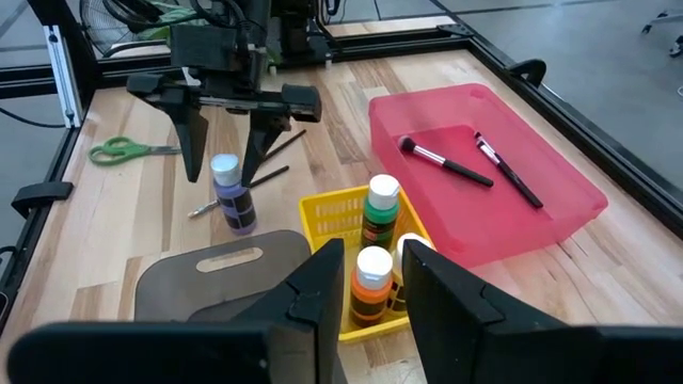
[request] If this picture were rotated 180 degrees, would the white cap @ x=382, y=196 end up to the left or right of the bottle @ x=233, y=195?
[reply] Left
[request] Between the red tray @ x=485, y=225 and the image centre, which has the smaller pixel x-coordinate, the object or the centre?
[reply] The centre
[request] If the image were cropped to keep only x >= width / 2, would the bottle @ x=233, y=195 be cut out?
[reply] Yes
[request] For someone facing the lens head-on, which arm, right or left, could reach the red tray @ x=485, y=225 without crossing their body?
[reply] Left
